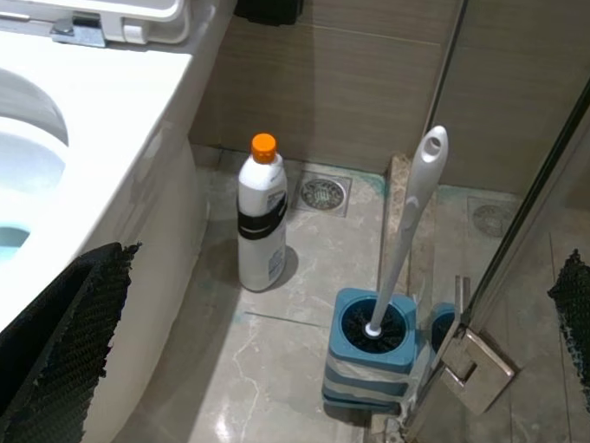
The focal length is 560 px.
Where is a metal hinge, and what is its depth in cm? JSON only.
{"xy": [478, 374], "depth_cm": 48.2}
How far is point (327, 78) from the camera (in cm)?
92.2
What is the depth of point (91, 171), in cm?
46.8
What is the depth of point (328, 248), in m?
0.962
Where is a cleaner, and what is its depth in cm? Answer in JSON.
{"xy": [261, 218], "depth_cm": 76.4}
